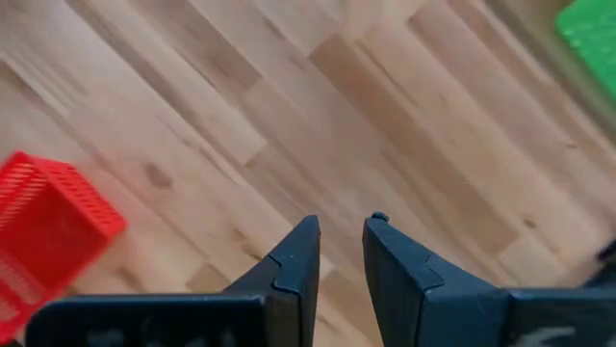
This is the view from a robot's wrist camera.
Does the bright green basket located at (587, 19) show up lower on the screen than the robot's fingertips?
no
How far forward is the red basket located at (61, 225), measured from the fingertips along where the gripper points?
197 millimetres
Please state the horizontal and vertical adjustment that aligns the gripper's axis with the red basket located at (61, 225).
left by 284 millimetres and down by 113 millimetres
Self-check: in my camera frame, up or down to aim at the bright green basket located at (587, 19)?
up
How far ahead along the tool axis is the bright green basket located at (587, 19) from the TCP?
238 millimetres
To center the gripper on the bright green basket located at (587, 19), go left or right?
right
